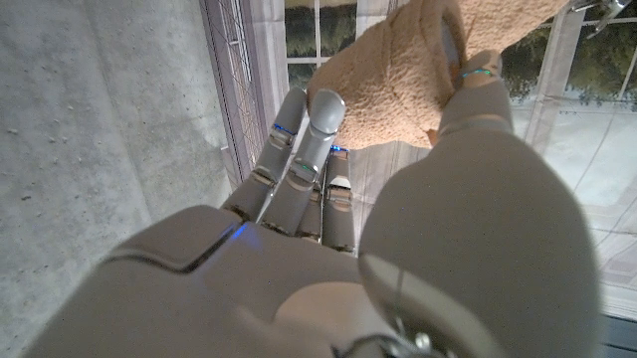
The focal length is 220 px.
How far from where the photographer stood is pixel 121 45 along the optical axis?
0.457 m

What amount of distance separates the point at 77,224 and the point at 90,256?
0.234 ft

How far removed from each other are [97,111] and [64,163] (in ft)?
0.347

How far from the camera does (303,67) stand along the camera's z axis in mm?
540

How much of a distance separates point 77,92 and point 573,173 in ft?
3.040

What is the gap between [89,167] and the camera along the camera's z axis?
43.1cm

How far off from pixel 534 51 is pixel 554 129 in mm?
135

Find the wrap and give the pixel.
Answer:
(399, 81)

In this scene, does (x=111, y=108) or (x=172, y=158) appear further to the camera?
(x=172, y=158)

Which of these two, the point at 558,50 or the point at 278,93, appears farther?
the point at 278,93

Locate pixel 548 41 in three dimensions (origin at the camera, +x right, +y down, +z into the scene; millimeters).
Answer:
(393, -234, 385)

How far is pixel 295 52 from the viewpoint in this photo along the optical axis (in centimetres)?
52.9

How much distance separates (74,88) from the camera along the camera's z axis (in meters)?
0.393

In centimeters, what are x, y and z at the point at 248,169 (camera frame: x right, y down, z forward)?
(-23.5, -5.0, 69.9)

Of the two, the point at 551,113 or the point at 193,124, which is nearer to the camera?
the point at 551,113

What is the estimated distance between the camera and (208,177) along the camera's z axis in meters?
0.770

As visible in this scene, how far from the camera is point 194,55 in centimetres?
64.2

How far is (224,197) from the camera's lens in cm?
87.8
